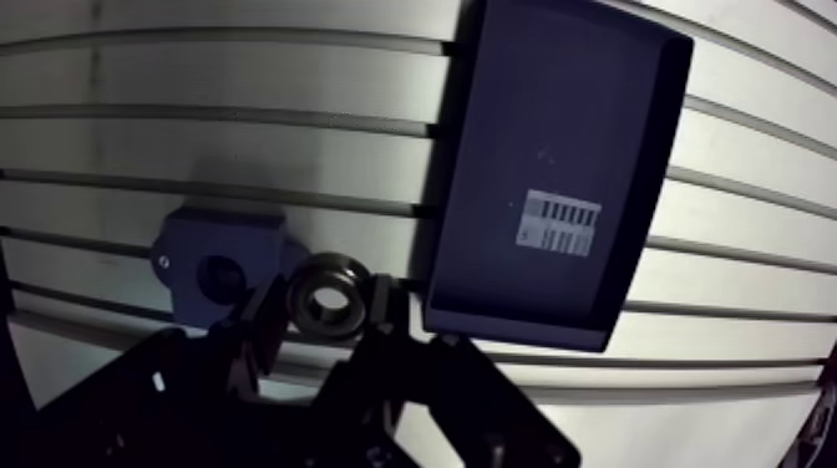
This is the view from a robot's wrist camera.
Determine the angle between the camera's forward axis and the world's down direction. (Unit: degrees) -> 19 deg
